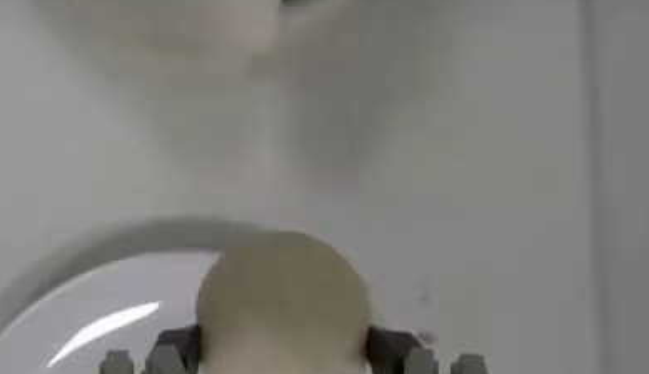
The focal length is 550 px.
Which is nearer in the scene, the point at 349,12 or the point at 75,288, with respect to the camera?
the point at 75,288

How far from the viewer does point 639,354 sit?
1.670 ft

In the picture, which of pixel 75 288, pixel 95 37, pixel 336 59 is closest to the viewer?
pixel 75 288

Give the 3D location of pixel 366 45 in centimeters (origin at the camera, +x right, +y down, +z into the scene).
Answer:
(3.3, -12.0, 47.8)

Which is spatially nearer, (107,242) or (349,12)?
(107,242)

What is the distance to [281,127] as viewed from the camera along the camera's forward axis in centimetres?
44.5

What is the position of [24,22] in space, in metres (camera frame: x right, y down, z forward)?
(-0.231, -0.126, 0.398)

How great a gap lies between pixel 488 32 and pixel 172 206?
0.320 m

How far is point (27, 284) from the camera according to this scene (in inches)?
14.58

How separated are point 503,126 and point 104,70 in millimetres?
341

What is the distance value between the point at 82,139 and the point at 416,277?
0.288m

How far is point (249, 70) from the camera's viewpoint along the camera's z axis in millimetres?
445

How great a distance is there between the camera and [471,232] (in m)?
0.481

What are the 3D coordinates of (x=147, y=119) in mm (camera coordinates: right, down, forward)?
(-138, -53, 414)

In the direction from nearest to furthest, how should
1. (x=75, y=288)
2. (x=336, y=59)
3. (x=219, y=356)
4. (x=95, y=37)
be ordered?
(x=219, y=356), (x=75, y=288), (x=95, y=37), (x=336, y=59)

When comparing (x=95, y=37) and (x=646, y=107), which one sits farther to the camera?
(x=646, y=107)

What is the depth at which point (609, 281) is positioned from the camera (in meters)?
0.509

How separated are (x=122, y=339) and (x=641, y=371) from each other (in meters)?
0.444

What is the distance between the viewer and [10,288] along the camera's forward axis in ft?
1.202

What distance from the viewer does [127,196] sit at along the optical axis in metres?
0.401

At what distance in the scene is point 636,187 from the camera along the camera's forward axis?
1.752ft

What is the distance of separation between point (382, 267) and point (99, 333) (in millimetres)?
226

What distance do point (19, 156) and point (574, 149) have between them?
46.7cm
